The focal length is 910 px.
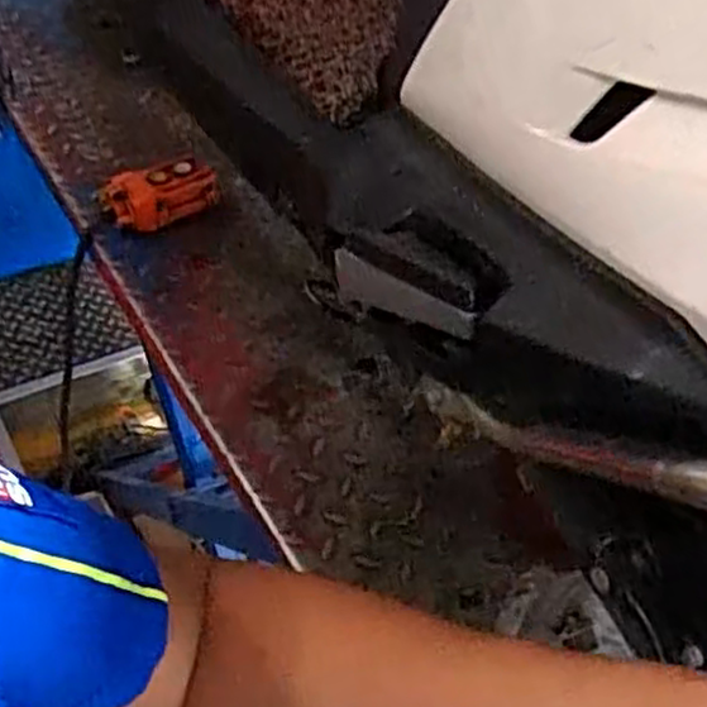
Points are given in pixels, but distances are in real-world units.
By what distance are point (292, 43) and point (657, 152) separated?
401mm

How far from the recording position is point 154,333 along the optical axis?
875mm

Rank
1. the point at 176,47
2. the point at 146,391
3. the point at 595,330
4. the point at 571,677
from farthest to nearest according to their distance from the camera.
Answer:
1. the point at 146,391
2. the point at 176,47
3. the point at 595,330
4. the point at 571,677

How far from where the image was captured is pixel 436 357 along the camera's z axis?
1.356 ft

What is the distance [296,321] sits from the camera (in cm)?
88.9

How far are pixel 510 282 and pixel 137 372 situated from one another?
1876 millimetres

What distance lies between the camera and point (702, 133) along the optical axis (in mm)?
280

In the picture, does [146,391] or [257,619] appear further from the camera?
[146,391]

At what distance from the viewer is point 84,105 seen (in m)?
1.08

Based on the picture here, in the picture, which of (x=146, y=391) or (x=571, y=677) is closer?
(x=571, y=677)

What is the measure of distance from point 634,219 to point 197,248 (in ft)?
2.20

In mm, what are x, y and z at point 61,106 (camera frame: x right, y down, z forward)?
(-353, -297, 1099)

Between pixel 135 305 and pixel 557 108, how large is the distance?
2.078 feet

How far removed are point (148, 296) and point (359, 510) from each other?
313mm

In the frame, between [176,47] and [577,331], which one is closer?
[577,331]

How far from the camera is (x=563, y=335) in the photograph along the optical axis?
0.34 metres

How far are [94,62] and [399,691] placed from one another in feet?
2.99

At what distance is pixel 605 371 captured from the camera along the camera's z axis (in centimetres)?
32.4

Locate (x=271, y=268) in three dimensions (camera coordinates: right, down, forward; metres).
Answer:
(-0.083, -0.084, 0.917)

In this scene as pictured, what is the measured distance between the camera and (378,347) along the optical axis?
866 mm

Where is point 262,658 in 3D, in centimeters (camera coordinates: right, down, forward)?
(-3.6, 12.1, 35.4)

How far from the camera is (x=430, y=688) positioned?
31.3cm

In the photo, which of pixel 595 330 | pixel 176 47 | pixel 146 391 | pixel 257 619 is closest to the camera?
pixel 595 330
